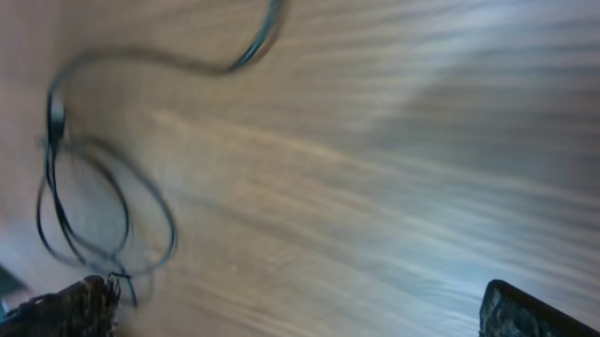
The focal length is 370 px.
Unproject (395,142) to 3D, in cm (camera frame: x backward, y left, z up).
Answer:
(-20.6, -5.3, 1.4)

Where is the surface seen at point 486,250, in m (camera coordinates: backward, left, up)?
(-0.197, -0.099, -0.043)

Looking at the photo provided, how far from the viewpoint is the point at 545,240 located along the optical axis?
17.8 cm

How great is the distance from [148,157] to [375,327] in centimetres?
24.9

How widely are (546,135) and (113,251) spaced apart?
1.557 ft

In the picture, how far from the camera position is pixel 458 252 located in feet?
0.68

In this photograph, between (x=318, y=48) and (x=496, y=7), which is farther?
(x=318, y=48)

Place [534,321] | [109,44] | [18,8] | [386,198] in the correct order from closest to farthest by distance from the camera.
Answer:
[534,321]
[386,198]
[109,44]
[18,8]

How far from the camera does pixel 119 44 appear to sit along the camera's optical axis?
1.056 feet

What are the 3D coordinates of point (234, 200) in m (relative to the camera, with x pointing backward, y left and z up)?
(-0.302, 0.053, -0.025)

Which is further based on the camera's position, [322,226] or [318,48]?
[322,226]

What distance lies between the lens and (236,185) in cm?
29.4

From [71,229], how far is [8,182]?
0.20 metres

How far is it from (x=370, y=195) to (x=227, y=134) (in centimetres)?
12.0

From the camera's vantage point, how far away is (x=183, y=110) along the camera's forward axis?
11.87 inches

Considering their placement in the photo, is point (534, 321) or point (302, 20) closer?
point (534, 321)

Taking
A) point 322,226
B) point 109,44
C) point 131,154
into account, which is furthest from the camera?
point 131,154

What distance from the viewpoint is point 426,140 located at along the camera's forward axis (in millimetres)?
196

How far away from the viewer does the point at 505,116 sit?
0.560ft

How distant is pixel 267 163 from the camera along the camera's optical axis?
267 millimetres

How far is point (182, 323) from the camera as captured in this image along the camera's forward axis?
0.42 metres

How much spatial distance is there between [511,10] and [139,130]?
310 mm

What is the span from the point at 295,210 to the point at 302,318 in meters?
0.10
